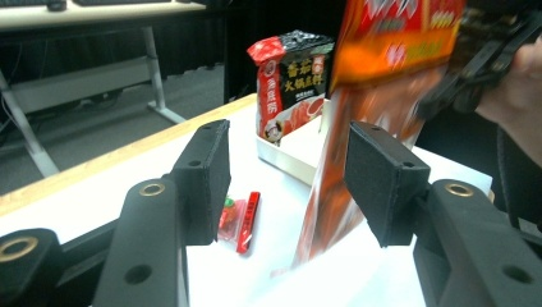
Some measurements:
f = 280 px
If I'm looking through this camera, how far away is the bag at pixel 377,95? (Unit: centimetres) 16.4 cm, roughly.
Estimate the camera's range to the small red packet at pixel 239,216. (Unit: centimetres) Roughly 37.8 cm from the viewpoint.
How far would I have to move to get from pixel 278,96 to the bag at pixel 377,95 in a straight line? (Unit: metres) approx 0.306 m
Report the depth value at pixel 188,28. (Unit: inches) Estimated at 93.8 in.
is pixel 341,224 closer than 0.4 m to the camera Yep
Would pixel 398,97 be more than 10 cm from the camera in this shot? Yep
